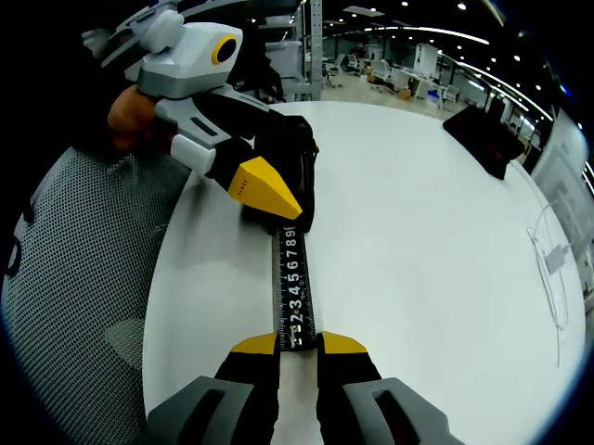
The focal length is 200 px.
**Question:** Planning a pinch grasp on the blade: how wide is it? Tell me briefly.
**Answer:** Probably around 2.4 centimeters.

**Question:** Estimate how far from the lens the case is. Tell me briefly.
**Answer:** Somewhere near 14.4 centimeters.

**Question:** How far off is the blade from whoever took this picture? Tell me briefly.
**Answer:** Maybe 13.2 centimeters.

